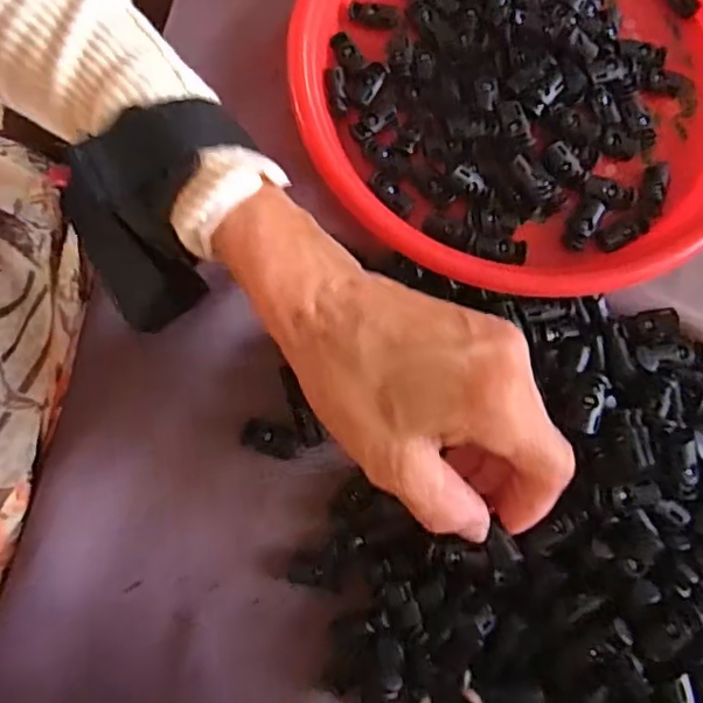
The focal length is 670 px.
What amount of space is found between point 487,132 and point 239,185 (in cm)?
16.7

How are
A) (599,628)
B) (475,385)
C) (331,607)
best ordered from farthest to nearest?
(331,607) > (599,628) > (475,385)

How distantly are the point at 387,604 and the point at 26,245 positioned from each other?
245 millimetres

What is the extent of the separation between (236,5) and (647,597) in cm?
36.6

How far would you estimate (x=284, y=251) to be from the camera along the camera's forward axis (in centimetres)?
23.3

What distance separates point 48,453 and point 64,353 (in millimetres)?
49

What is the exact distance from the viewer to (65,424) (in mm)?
344

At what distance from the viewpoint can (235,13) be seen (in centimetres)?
37.0

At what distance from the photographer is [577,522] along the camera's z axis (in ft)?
0.998

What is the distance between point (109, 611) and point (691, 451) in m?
0.274

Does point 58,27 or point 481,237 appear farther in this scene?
point 481,237

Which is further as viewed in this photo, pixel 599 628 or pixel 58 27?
pixel 599 628

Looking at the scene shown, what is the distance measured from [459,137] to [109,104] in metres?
0.183

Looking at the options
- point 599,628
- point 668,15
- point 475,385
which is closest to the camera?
point 475,385

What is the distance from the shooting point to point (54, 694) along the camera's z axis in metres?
0.327

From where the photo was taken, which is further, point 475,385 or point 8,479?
point 8,479

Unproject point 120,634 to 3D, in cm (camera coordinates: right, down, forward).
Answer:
(-10.6, 12.6, 33.5)

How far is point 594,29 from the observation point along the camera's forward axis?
34.4 cm

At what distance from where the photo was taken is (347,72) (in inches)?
14.06

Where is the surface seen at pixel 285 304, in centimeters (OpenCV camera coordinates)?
(-2.3, -1.8, 23.2)

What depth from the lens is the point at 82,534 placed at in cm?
34.1

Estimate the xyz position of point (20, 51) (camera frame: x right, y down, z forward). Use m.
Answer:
(-0.123, -0.113, 0.239)

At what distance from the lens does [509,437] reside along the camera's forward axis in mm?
226
